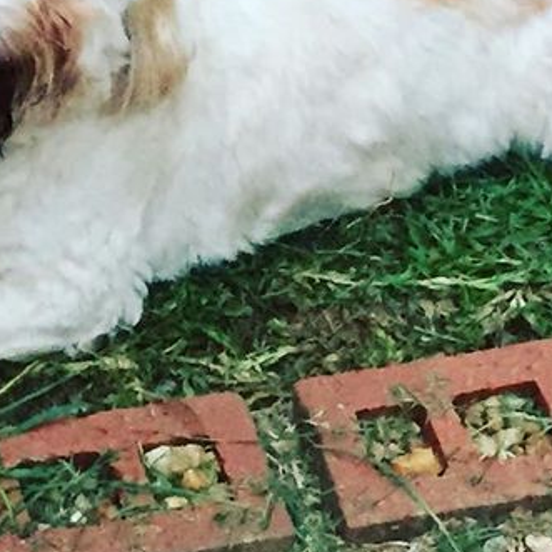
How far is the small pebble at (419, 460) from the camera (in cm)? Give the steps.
Edge pixels: (391, 465), (440, 460)
Real size ≈ 8.0 cm
Size in pixels = √((440 - 391)² + (465 - 460)²) = 49 px
Focal length ≈ 1660 px
Depth = focal length × real size / size in pixels = 1660 × 8.0 / 49 = 271.0 cm
